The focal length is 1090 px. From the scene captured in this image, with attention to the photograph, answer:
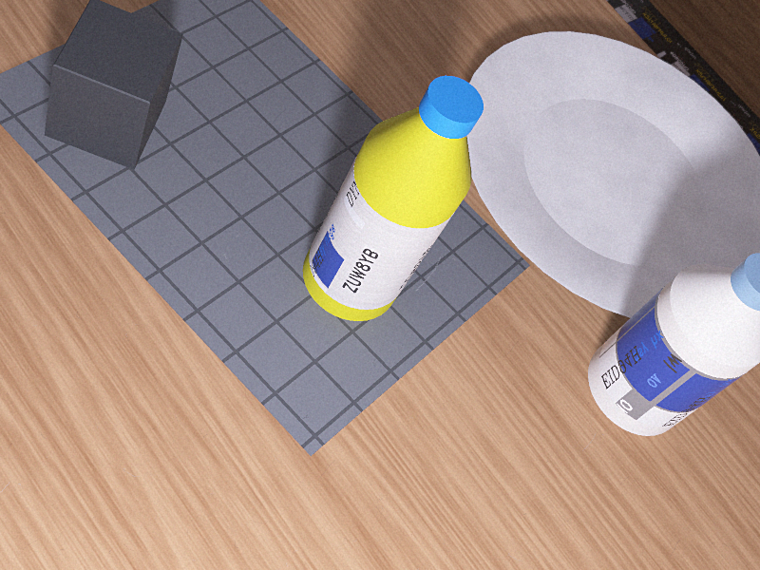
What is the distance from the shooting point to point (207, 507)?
58.0 centimetres

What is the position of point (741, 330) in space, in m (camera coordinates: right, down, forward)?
(0.203, 0.025, 0.610)

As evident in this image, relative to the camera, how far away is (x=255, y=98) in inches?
28.92

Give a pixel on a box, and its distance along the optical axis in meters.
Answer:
(111,83), 0.618 meters

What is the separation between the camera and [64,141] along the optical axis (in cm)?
66.4

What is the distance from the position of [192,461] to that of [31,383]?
0.095 meters

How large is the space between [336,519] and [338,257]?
14.7cm

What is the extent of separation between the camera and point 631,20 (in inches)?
82.69

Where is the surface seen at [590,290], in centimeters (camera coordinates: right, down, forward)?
(14.0, 0.3, 72.3)

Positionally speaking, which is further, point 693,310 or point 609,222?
point 609,222

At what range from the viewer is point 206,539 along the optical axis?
57.1 centimetres

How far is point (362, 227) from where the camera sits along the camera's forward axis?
1.958 feet

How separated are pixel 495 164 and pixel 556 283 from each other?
0.307ft

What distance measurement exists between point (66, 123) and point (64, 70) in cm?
4.5

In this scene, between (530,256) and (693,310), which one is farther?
(530,256)

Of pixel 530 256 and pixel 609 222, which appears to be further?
pixel 609 222

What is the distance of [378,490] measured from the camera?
61.8cm

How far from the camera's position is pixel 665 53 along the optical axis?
2082mm
